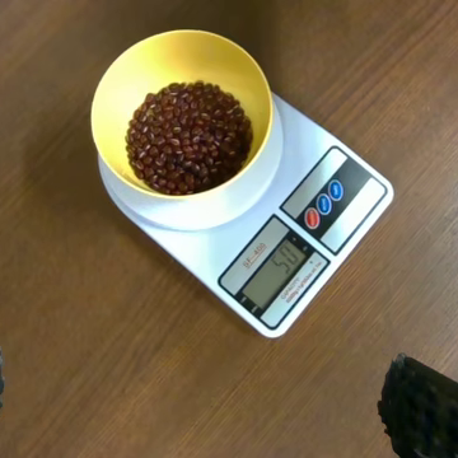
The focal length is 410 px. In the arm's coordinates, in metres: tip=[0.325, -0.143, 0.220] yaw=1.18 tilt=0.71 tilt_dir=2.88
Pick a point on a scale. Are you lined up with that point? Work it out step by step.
Scale: at (265, 258)
Where the gripper would land if lowered straight down: (229, 347)
Offset right in the picture ≈ 0.028 m
Offset up in the picture ≈ 0.064 m
Picture right, in the arm's axes = (cos(yaw), sin(yaw)) = (cos(1.18), sin(1.18)) = (0.381, 0.925)
Picture up, in the arm's axes = (-sin(yaw), cos(yaw)) = (-0.925, 0.381)
Move = offset right * picture right + offset up * picture up = 0.028 * (0.381, 0.925) + 0.064 * (-0.925, 0.381) = (-0.049, 0.050) m
Target = tip + move = (0.325, -0.143) + (-0.049, 0.050) = (0.276, -0.093) m
Length of the move = sqrt((-0.049)^2 + 0.050^2) = 0.070 m
Lined up (within 0.02 m)? 0.070 >= 0.02, so no
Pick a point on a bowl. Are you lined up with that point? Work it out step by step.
Bowl: at (182, 56)
Where the gripper would land if lowered straight down: (229, 347)
Offset right in the picture ≈ -0.031 m
Offset up in the picture ≈ 0.204 m
Picture right, in the arm's axes = (cos(yaw), sin(yaw)) = (cos(1.18), sin(1.18)) = (0.381, 0.925)
Picture up, in the arm's axes = (-sin(yaw), cos(yaw)) = (-0.925, 0.381)
Move = offset right * picture right + offset up * picture up = -0.031 * (0.381, 0.925) + 0.204 * (-0.925, 0.381) = (-0.201, 0.049) m
Target = tip + move = (0.325, -0.143) + (-0.201, 0.049) = (0.124, -0.094) m
Length of the move = sqrt((-0.201)^2 + 0.049^2) = 0.207 m
Lined up (within 0.02 m)? 0.207 >= 0.02, so no
